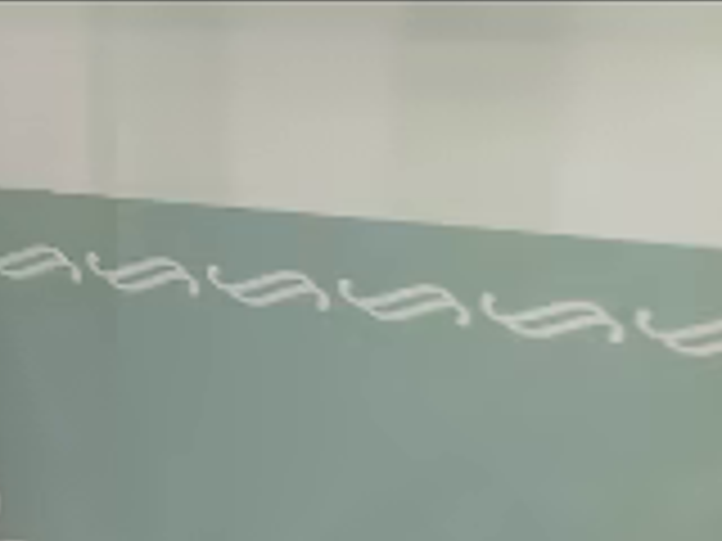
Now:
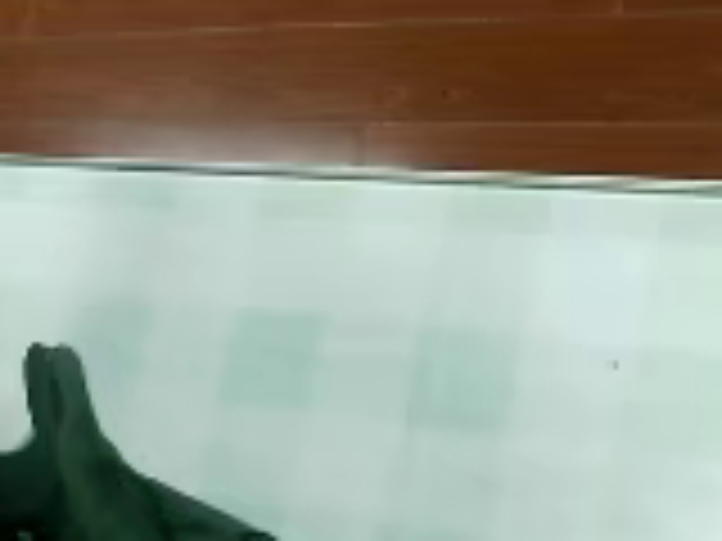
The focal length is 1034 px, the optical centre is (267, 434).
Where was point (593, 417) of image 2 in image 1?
out of view
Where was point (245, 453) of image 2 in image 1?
out of view
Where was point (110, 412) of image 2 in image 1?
out of view
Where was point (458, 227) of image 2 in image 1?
out of view
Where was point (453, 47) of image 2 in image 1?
out of view
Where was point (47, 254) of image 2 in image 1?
out of view
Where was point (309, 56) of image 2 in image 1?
out of view
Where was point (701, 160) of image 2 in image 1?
out of view
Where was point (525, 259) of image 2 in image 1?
out of view
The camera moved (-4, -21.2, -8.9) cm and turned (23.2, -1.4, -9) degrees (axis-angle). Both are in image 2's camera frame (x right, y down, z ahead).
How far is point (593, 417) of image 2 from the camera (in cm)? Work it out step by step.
Same point in image 1: out of view, so can't triangulate
Depth ≈ 36.7 cm
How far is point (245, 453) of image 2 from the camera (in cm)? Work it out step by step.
Same point in image 1: out of view, so can't triangulate
Depth ≈ 41.5 cm
